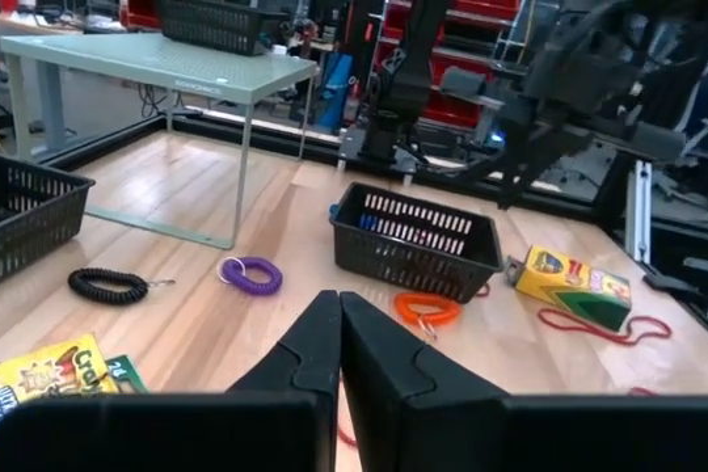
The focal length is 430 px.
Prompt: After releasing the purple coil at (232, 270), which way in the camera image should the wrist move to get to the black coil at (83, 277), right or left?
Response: Left.

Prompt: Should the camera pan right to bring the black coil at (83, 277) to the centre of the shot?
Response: No.

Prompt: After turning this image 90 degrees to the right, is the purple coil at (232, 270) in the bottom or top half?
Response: Top.

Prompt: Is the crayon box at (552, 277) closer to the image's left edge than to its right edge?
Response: No.

